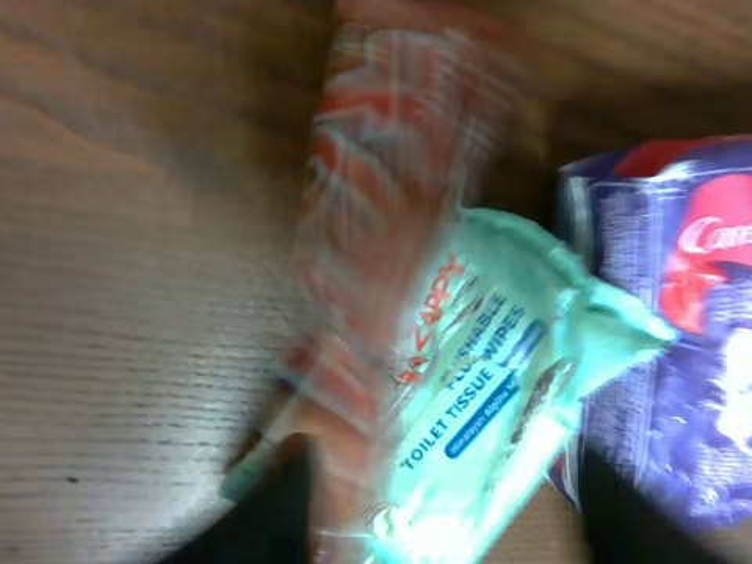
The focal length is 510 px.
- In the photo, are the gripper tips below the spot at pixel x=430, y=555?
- No.
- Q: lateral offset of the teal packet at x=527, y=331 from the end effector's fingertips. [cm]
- 2.3 centimeters right.
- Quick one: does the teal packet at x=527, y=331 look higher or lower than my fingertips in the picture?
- Higher.
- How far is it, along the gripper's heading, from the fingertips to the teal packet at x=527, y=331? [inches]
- 1.9 inches.
